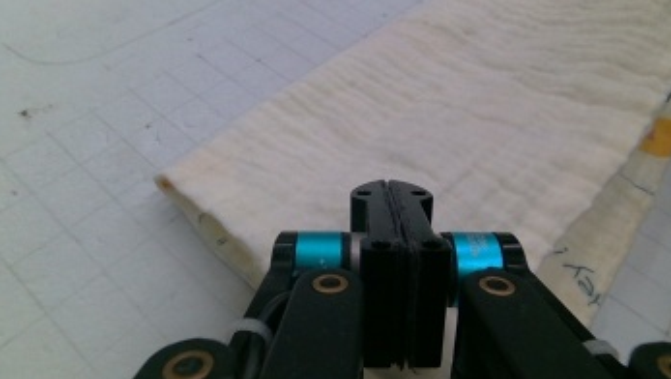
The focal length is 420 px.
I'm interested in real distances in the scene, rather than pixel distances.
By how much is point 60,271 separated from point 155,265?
0.031m

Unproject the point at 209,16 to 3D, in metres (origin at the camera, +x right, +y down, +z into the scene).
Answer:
(-0.071, -0.098, 0.240)

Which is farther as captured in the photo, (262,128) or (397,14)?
(397,14)

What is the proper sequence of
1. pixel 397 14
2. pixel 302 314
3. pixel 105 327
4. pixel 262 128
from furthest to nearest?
pixel 397 14 > pixel 262 128 > pixel 105 327 > pixel 302 314

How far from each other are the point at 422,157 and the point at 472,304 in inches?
4.62

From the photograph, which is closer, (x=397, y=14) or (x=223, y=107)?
(x=223, y=107)

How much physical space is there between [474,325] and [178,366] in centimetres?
4.4

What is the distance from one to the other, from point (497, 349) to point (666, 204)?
186 mm

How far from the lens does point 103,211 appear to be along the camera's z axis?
159 millimetres

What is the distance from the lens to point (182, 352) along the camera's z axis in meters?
0.058

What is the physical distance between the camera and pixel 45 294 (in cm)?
13.9

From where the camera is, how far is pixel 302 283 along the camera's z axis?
0.072 m

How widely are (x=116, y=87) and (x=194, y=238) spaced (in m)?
0.093

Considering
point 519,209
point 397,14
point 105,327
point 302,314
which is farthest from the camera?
point 397,14

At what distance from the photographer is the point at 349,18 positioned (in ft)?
0.829

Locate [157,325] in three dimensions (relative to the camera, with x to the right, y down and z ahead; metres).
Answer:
(-0.058, 0.044, 0.136)

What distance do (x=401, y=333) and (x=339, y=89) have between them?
0.470 ft

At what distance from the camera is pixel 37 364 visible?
12.7 cm

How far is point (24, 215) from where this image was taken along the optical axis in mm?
156

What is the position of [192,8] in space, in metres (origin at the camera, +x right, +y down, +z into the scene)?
(-0.082, -0.103, 0.243)

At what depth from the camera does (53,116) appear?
0.185 m

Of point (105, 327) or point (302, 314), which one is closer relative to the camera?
point (302, 314)

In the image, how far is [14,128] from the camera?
0.179 m
